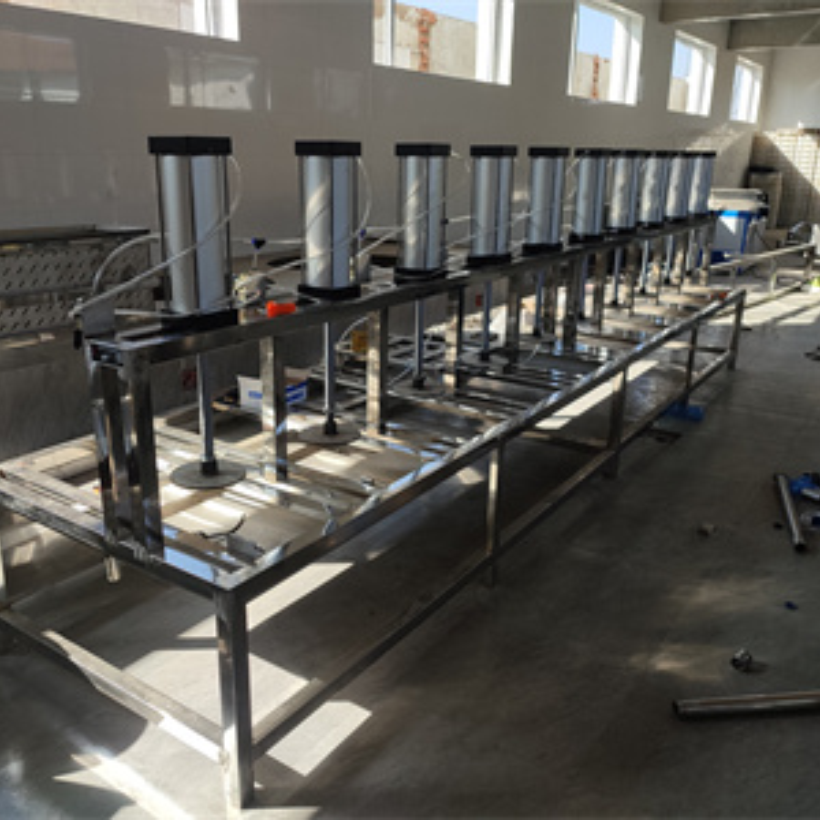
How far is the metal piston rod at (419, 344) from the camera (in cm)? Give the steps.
Edge pixels: (420, 300), (419, 388)
Physical size ≈ 32.7 cm
Size in pixels = √((420 - 419)² + (388 - 300)²) = 88 px
Focal length ≈ 790 px
Depth = focal length · physical size / size in pixels = 790 · 32.7 / 88 = 293.6 cm
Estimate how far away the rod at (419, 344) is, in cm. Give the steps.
Edge pixels: (420, 300), (419, 388)
Physical size ≈ 33.0 cm
Size in pixels = √((420 - 419)² + (388 - 300)²) = 88 px
Depth = focal length · physical size / size in pixels = 790 · 33.0 / 88 = 296.2 cm
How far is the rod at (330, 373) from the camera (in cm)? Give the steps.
Edge pixels: (330, 324), (330, 436)
Physical size ≈ 36.1 cm
Size in pixels = 436 - 324 = 112 px
Depth = focal length · physical size / size in pixels = 790 · 36.1 / 112 = 254.6 cm
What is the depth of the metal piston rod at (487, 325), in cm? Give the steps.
Edge pixels: (487, 281), (484, 358)
Physical size ≈ 32.8 cm
Size in pixels = √((487 - 484)² + (358 - 281)²) = 77 px
Depth = focal length · physical size / size in pixels = 790 · 32.8 / 77 = 336.5 cm
